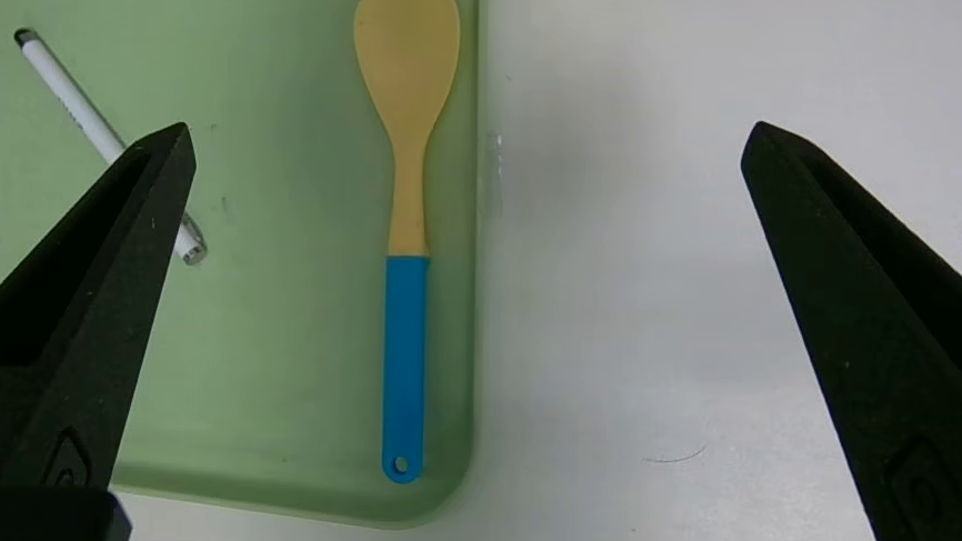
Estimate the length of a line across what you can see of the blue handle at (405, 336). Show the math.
Physical size ≈ 7.7 cm
Edges: (400, 482), (408, 257)
Size in the image = √((408 − 400)² + (482 − 257)²) = 225 px
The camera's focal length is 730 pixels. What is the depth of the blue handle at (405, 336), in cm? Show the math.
Depth = focal length × physical size ÷ size in the image = 730 × 7.7 ÷ 225 = 25.0 cm
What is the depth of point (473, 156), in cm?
27.0
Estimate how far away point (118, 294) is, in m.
0.094
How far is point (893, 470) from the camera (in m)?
0.085
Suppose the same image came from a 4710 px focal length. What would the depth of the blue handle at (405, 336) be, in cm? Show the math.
Depth = focal length × physical size ÷ size in the image = 4710 × 7.7 ÷ 225 = 161.2 cm
